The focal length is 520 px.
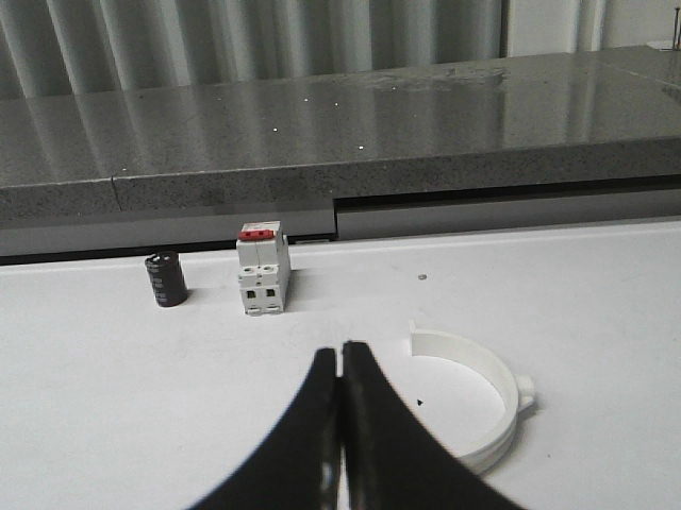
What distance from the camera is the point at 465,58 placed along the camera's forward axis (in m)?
1.007

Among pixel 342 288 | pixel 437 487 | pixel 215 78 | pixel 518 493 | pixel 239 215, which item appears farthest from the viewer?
pixel 215 78

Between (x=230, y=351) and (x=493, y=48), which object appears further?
(x=493, y=48)

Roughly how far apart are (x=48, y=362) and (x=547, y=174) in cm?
49.2

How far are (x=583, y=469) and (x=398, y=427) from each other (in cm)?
27.7

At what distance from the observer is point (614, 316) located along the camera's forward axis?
1.403 feet

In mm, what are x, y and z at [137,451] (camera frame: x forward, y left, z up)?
(343, 129, -135)

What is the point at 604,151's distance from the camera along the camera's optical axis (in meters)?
0.521

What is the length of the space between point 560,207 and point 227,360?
1.274 ft

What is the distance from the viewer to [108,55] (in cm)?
102.4

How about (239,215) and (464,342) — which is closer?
(464,342)

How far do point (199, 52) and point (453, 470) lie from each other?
1.051 metres

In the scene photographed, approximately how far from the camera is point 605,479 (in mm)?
293

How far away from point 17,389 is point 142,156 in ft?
0.963

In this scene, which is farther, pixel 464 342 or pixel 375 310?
pixel 375 310

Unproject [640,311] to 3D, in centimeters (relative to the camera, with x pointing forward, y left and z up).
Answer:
(42.9, -24.6, -5.6)

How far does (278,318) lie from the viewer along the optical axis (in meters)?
0.466

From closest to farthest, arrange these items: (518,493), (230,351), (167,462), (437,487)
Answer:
(437,487)
(518,493)
(167,462)
(230,351)

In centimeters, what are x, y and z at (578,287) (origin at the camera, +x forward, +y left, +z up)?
(46.8, -21.4, -4.0)

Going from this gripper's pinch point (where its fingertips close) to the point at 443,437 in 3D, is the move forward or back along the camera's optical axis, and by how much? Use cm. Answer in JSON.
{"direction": "forward", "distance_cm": 21.5}

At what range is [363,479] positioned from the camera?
7.2 centimetres

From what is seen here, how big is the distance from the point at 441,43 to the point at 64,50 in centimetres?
70.7

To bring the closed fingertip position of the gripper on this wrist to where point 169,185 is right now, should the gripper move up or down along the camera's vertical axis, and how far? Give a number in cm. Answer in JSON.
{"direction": "up", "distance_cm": 9.2}

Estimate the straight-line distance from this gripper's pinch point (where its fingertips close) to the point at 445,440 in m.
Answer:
0.241

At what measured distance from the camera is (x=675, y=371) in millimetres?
364

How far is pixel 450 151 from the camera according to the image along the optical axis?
537 mm

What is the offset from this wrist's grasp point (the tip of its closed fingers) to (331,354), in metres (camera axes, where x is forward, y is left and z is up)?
(-0.007, 0.004, 0.009)
